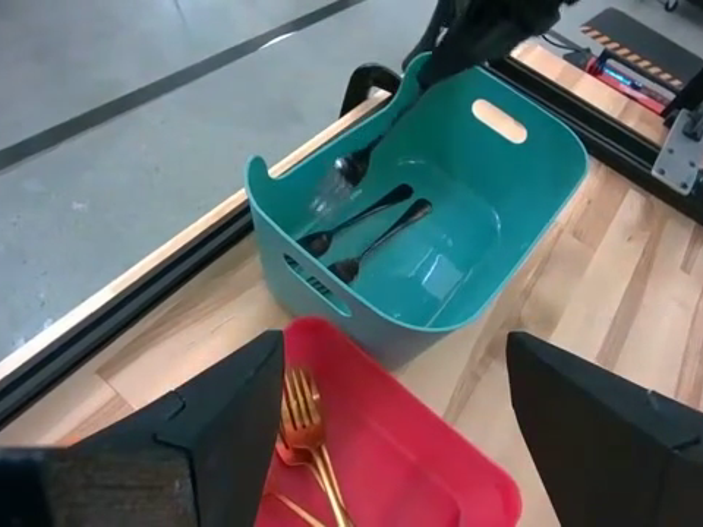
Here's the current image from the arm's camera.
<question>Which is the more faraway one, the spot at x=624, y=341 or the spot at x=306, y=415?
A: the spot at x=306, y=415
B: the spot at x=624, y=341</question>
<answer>B: the spot at x=624, y=341</answer>
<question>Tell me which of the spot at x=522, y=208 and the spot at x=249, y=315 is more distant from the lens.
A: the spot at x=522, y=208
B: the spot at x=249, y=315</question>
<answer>A: the spot at x=522, y=208</answer>
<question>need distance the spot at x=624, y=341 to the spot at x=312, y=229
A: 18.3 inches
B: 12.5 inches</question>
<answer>B: 12.5 inches</answer>
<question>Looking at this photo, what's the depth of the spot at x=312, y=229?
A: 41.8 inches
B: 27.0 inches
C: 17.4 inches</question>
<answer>C: 17.4 inches</answer>
